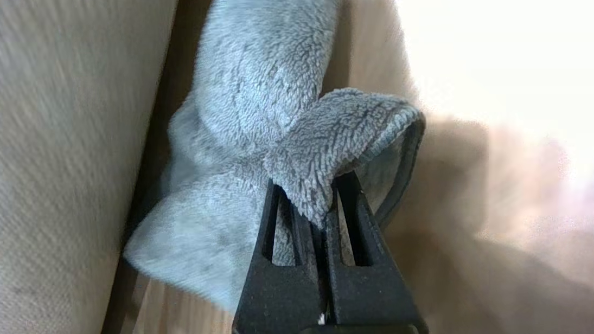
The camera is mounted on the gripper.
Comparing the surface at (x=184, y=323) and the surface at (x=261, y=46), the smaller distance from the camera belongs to the surface at (x=261, y=46).
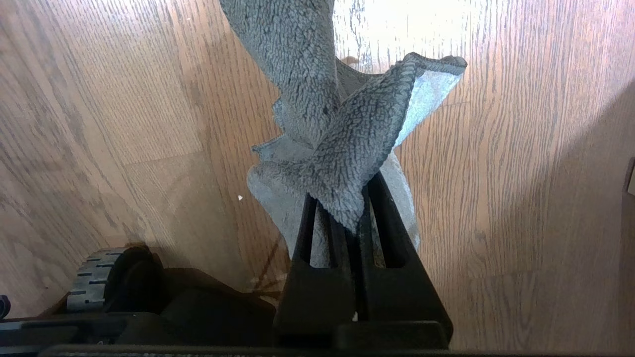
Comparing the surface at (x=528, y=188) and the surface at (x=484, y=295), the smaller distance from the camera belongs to the surface at (x=528, y=188).
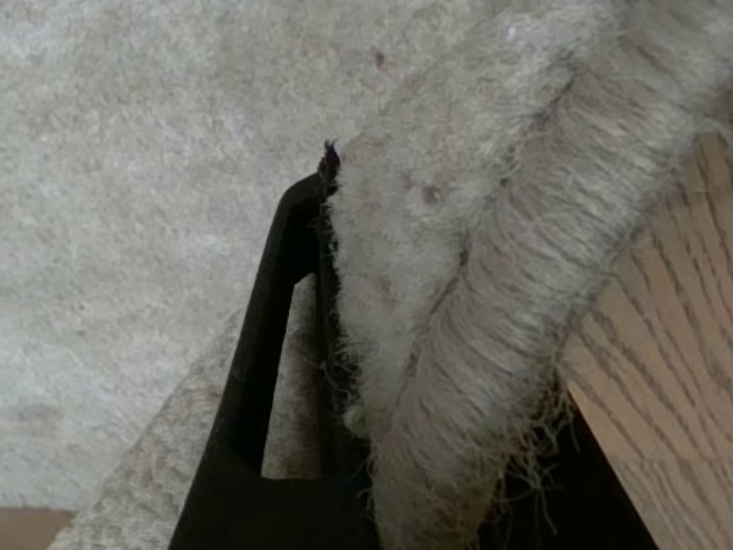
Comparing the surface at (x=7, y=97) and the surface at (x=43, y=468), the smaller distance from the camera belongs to the surface at (x=7, y=97).
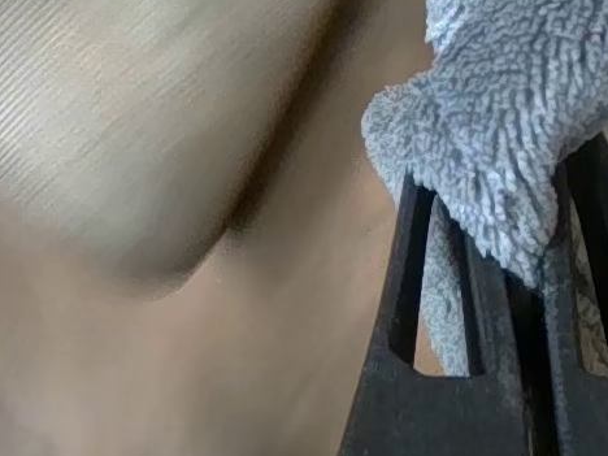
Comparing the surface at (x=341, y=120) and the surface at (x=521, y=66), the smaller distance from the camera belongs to the surface at (x=521, y=66).
